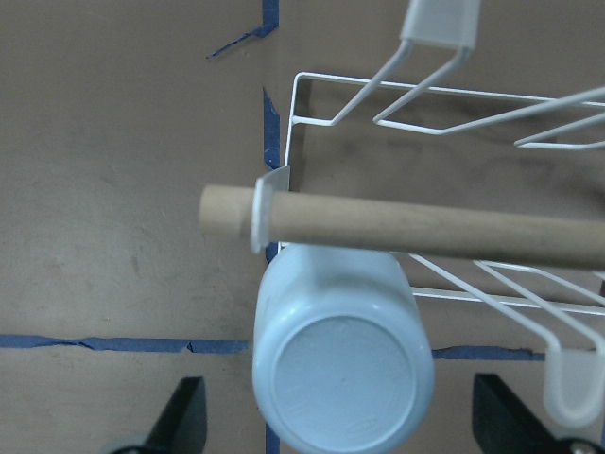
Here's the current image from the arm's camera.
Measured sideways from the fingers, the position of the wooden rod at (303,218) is 1.2 cm left.
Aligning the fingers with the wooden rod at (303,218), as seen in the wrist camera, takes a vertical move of 6.6 cm up.
